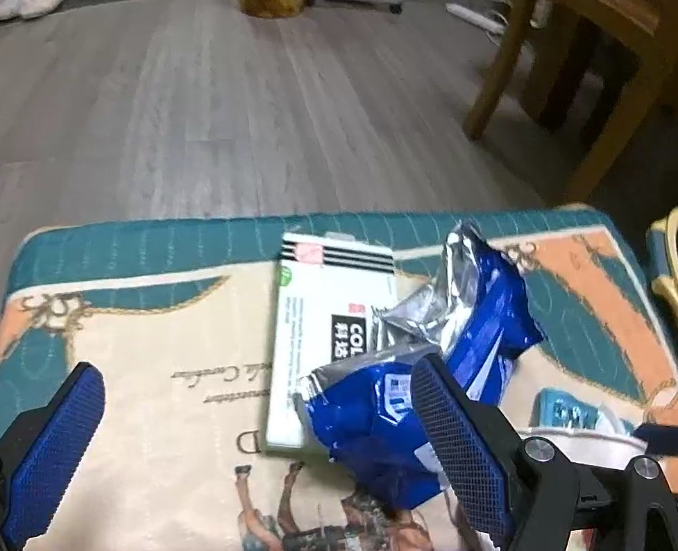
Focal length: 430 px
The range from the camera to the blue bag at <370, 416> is 17.1cm.
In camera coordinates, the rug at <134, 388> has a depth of 20.6cm.
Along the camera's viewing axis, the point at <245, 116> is 74.8cm out.
